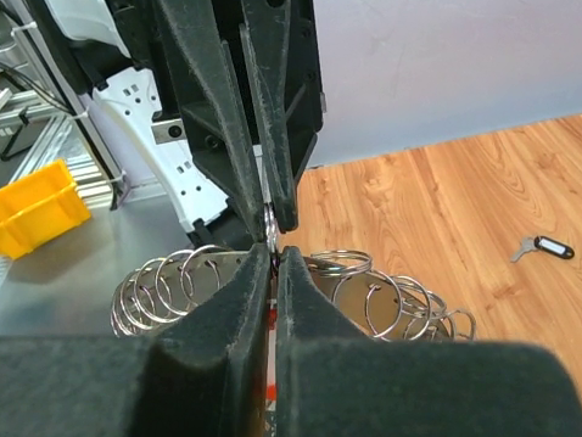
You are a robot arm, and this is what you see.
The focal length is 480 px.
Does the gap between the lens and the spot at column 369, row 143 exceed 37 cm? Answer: yes
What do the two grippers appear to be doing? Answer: Holding or passing a looped metal object between them.
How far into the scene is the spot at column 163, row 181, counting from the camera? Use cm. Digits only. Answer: 54.8
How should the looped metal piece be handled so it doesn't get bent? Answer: Grip it gently and avoid pulling the loops.
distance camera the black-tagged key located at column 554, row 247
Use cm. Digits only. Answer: 60.0
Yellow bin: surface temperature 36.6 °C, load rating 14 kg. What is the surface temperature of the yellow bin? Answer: 36.6 °C
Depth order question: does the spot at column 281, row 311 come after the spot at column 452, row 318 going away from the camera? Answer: no
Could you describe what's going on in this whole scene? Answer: A dark robotic gripper in the foreground and another dark gripper above it meet at a bundle of coiled, shiny metal wire or rings. Behind them is a wood-grain surface with a tagged key lying on it. A yellow bin sits on a grey surface to the left, near some metal framing.
